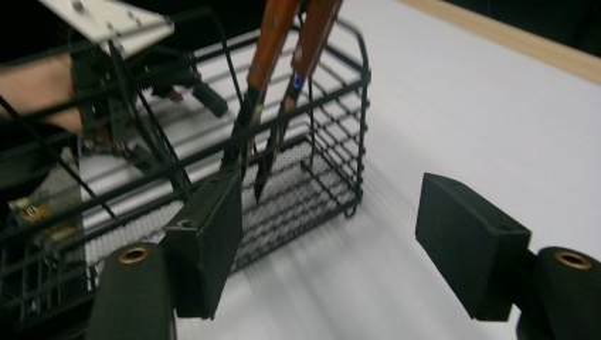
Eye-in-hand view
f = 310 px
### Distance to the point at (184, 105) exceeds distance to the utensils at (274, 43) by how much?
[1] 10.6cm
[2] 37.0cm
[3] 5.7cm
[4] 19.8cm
[4] 19.8cm

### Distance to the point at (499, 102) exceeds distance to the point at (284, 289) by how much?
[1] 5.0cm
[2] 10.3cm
[2] 10.3cm

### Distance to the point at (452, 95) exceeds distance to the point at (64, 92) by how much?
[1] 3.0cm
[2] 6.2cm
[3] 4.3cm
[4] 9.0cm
[2] 6.2cm

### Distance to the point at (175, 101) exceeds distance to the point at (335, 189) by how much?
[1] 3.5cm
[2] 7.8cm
[2] 7.8cm

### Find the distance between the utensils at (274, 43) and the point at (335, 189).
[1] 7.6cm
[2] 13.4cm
[2] 13.4cm

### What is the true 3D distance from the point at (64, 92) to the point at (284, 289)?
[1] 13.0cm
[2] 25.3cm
[2] 25.3cm

